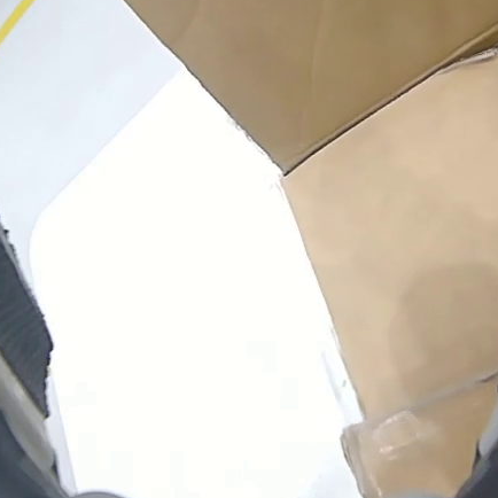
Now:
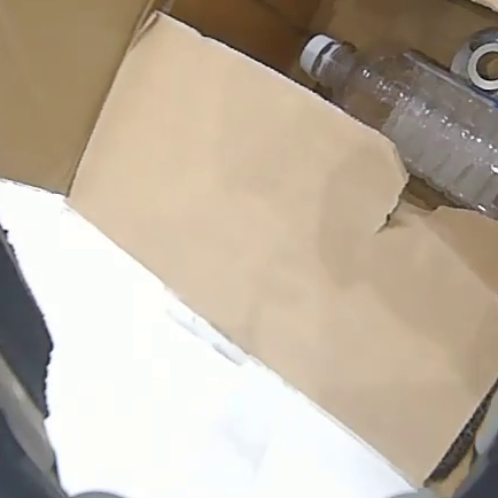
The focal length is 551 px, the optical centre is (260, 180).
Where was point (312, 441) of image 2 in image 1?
out of view
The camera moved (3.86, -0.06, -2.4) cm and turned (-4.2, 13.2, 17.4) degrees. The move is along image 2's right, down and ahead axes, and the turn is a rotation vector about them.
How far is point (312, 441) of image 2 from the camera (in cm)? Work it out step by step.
Match in image 1: out of view, so can't triangulate
Estimated depth ~ 41.2 cm
